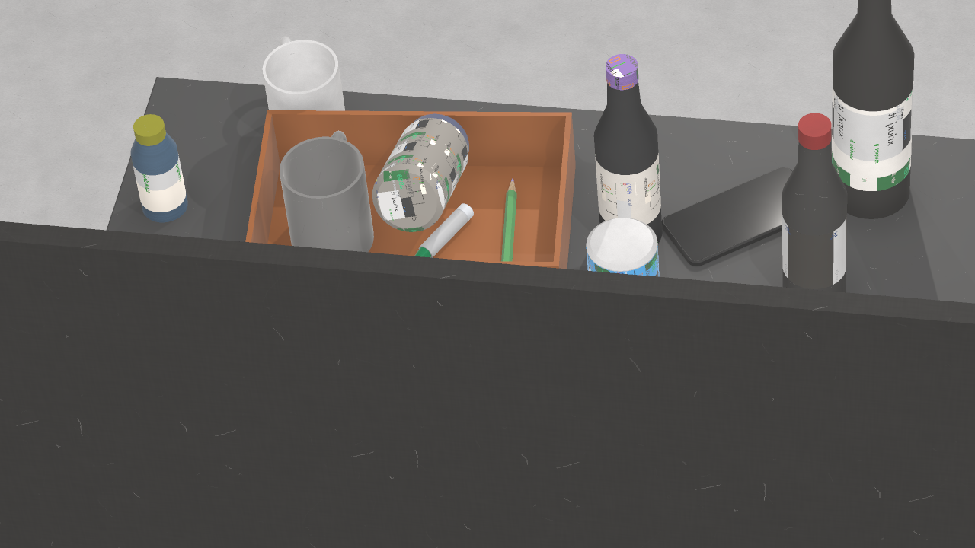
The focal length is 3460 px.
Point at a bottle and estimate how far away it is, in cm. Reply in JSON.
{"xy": [158, 170], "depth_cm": 335.7}
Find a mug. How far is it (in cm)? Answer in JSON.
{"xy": [327, 195], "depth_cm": 338.5}
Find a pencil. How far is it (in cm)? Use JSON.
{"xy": [509, 223], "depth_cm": 336.2}
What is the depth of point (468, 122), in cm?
338.3
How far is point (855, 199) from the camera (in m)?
3.336
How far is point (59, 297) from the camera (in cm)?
273.9
